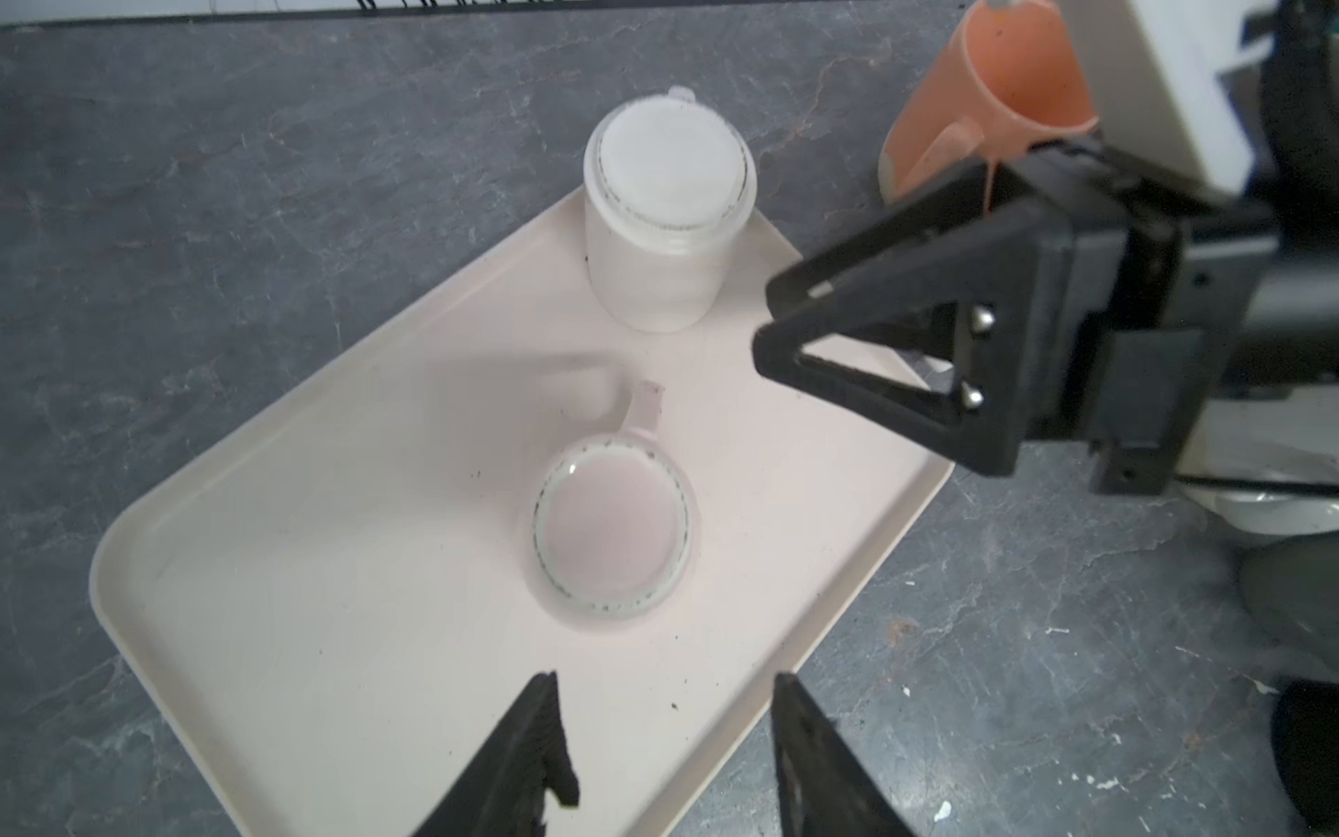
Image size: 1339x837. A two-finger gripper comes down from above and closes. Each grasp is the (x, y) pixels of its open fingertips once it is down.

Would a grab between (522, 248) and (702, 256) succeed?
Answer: No

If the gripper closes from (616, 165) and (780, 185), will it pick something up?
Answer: No

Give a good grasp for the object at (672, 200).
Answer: [[577, 212], [750, 229]]

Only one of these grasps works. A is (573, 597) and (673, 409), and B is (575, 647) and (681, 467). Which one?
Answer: B

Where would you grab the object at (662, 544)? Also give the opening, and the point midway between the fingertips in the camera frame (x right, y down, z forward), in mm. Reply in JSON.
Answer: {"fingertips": [[505, 519], [713, 550]], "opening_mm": 80, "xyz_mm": [-21, 39, 180]}

